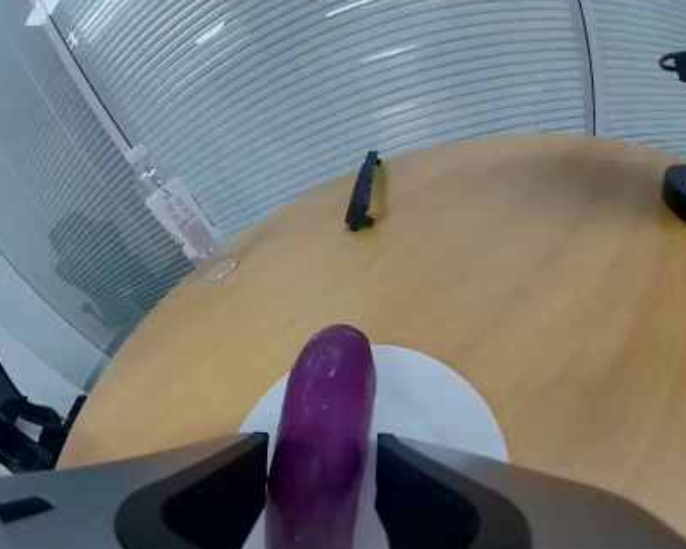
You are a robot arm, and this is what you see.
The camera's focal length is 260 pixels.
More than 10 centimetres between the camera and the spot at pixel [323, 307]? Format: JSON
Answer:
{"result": true}
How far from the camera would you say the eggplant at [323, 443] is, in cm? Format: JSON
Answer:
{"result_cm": 8.4}
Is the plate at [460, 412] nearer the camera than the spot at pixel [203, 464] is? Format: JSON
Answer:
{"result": false}
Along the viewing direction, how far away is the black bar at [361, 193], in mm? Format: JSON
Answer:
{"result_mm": 334}
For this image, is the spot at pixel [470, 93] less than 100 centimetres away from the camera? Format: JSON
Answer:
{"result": true}
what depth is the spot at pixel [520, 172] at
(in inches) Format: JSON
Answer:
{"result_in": 11.5}
